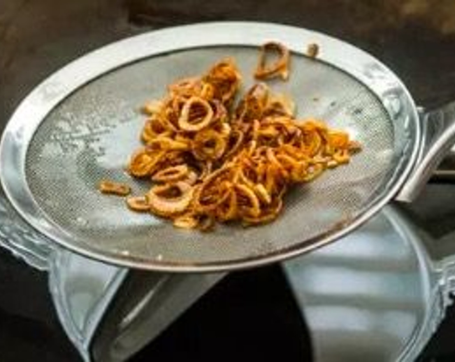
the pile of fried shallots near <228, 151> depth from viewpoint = 27.4in
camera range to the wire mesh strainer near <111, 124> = 28.9in
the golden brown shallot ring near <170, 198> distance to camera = 26.8in
